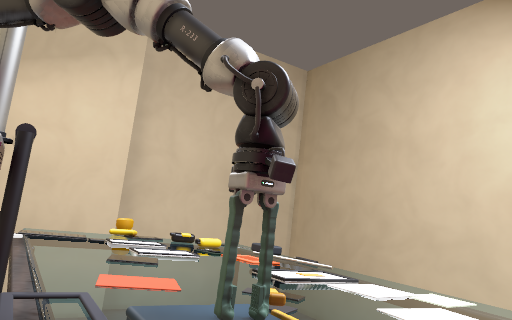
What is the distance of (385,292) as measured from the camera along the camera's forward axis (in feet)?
3.792

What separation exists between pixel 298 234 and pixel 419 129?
180.1 cm

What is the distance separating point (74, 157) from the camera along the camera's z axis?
3121 millimetres

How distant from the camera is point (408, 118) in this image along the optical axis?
3.389m

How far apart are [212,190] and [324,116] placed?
1.509m

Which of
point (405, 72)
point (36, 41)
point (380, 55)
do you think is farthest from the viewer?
point (380, 55)

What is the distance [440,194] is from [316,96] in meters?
1.979

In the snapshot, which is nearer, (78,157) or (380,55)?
(78,157)

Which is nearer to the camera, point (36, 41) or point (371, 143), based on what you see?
point (36, 41)

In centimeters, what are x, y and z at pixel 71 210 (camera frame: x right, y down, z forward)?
(-147.4, 40.4, 308.5)

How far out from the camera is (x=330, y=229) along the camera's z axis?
12.986ft

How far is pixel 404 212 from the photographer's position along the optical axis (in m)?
3.254

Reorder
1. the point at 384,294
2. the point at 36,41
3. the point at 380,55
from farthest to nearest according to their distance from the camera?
the point at 380,55, the point at 36,41, the point at 384,294

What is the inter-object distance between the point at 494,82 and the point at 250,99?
9.721 feet

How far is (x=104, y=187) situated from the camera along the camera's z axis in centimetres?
322.8

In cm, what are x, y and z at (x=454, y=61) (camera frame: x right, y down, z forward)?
(159.9, -79.4, 311.0)

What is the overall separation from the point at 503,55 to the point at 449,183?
3.275ft

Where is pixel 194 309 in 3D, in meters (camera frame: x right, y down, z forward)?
(-0.078, 0.189, 0.488)

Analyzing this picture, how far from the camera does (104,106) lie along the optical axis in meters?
3.270

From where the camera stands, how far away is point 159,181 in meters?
3.705

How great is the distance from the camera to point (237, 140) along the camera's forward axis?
475 mm

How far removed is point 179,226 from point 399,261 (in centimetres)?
203.4

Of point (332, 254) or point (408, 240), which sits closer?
point (408, 240)
